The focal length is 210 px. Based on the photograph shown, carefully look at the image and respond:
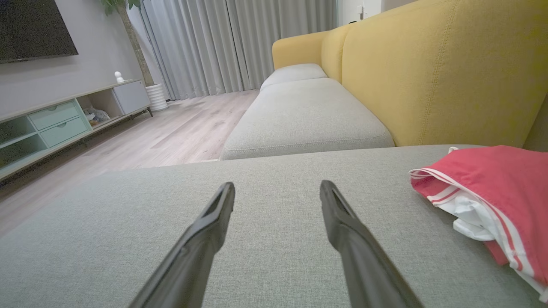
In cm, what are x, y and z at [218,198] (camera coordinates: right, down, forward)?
(-2.6, 1.2, 9.6)

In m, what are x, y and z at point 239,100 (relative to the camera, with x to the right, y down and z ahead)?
(-0.486, -0.987, 2.937)

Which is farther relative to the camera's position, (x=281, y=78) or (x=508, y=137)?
(x=281, y=78)

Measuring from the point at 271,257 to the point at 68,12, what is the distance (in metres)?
3.349

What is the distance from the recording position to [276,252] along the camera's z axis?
0.847 feet

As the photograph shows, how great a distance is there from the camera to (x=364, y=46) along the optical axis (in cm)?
95.0

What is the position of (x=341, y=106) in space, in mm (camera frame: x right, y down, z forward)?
(260, -250, 811)

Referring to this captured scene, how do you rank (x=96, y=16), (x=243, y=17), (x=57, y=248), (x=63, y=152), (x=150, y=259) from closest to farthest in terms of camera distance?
(x=150, y=259)
(x=57, y=248)
(x=63, y=152)
(x=96, y=16)
(x=243, y=17)

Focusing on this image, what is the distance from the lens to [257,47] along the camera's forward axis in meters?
3.334

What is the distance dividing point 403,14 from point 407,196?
0.625 m

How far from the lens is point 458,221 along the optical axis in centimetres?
23.5

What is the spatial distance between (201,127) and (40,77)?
1.528 metres

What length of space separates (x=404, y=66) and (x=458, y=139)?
0.245m

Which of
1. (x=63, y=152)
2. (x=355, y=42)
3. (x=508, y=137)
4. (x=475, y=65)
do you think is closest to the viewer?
(x=475, y=65)

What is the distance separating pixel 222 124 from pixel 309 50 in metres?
1.464

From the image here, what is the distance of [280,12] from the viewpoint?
10.122 ft

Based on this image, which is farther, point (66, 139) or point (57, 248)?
point (66, 139)

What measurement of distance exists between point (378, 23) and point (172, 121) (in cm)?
231.3

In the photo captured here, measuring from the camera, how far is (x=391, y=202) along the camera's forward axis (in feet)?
0.994

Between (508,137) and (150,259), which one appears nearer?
(150,259)

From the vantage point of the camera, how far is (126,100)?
8.067 feet

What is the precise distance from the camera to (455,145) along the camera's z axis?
0.472 meters

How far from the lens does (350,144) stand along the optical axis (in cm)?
62.2
